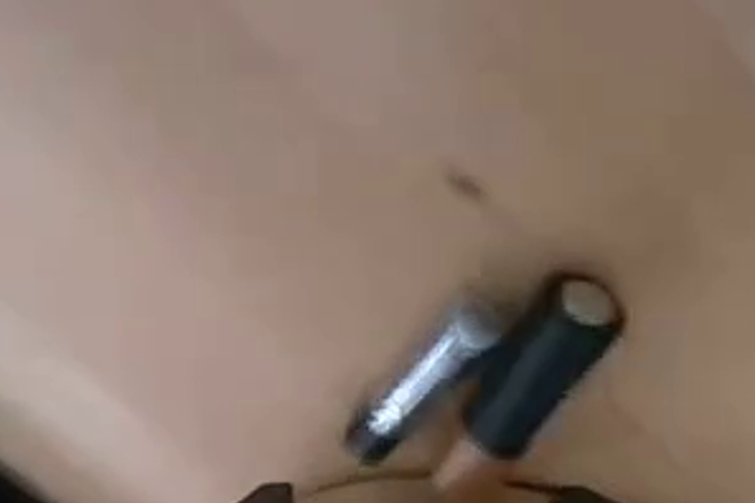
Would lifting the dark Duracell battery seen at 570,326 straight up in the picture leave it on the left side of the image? no
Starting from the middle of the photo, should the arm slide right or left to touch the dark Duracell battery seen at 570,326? right
